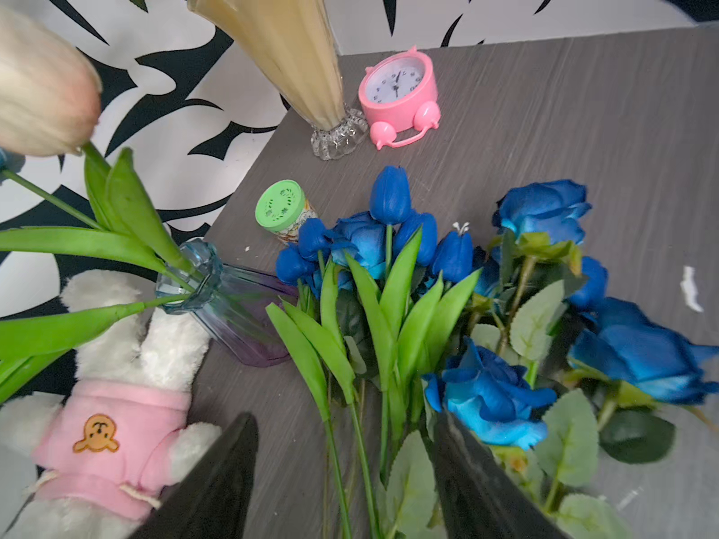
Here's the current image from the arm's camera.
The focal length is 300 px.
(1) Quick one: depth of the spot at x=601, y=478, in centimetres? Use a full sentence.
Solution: By my estimate, the spot at x=601, y=478 is 21.7 centimeters from the camera.
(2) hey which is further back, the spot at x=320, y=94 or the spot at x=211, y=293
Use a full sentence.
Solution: From the camera's viewpoint, the farther of the spot at x=320, y=94 and the spot at x=211, y=293 is the spot at x=320, y=94.
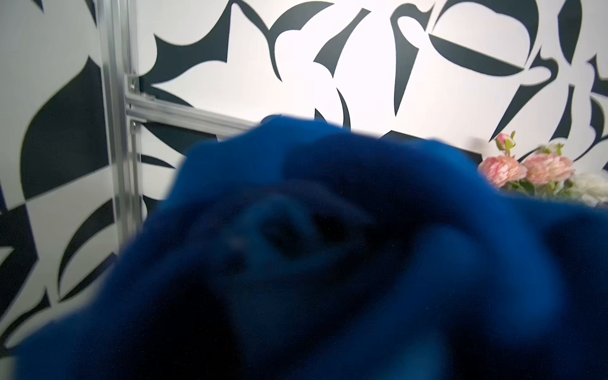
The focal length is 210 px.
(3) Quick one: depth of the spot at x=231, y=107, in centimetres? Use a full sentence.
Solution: By my estimate, the spot at x=231, y=107 is 39.0 centimeters from the camera.
